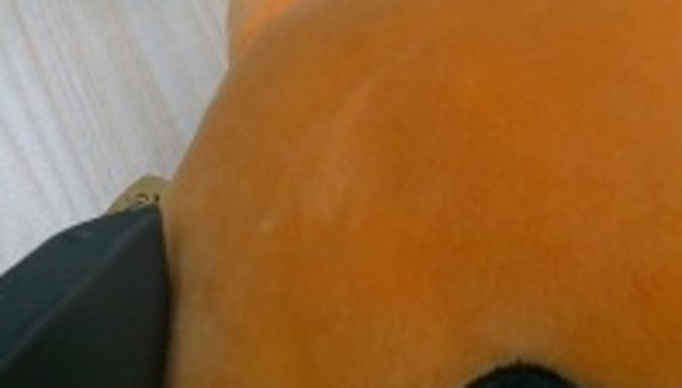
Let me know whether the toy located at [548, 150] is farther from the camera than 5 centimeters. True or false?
True.
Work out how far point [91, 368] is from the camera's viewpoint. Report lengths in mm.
Close to 74 millimeters.
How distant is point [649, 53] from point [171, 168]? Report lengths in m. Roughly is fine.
About 0.13 meters apart.
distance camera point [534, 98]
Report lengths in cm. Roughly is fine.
Roughly 7 centimeters.
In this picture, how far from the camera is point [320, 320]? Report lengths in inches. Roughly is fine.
It's 3 inches away.
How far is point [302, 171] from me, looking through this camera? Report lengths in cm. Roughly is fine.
Roughly 8 centimeters.
